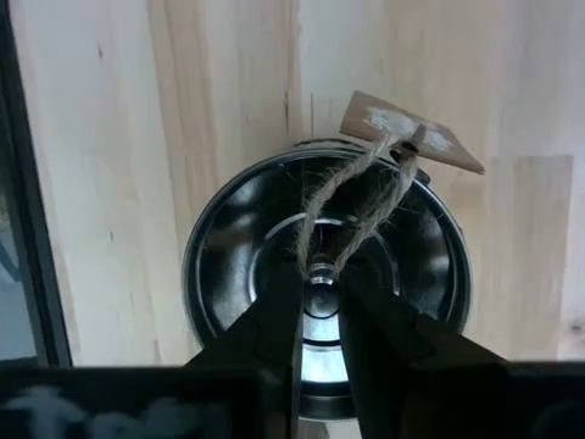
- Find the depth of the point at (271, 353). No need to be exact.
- ~61 mm.
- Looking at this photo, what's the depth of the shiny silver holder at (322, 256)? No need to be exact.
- ~116 mm.
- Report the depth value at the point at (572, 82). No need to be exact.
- ~188 mm.
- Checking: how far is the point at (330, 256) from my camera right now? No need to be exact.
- ~115 mm.
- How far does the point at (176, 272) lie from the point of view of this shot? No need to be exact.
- ~215 mm.
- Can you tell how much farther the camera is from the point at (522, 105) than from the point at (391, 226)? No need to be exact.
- ~66 mm.
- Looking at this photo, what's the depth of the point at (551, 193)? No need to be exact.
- ~200 mm.
